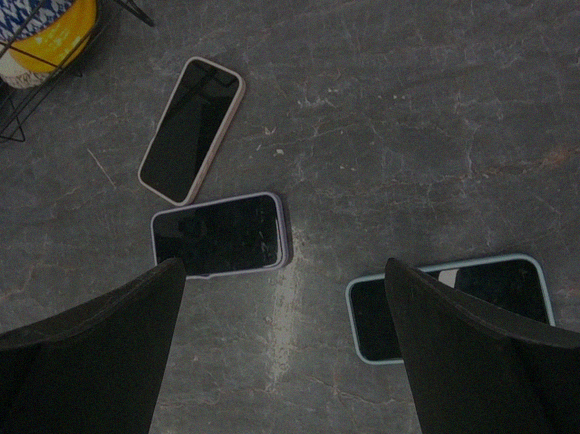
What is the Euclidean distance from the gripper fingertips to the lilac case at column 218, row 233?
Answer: About 8.6in straight-line.
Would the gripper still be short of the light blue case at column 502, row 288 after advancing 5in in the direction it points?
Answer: no
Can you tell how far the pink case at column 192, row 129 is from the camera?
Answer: It's roughly 14.7in from the lens.
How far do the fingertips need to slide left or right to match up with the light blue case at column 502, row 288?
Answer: Just about 6.6in right.
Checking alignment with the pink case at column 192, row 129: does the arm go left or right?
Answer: Left, no doubt.
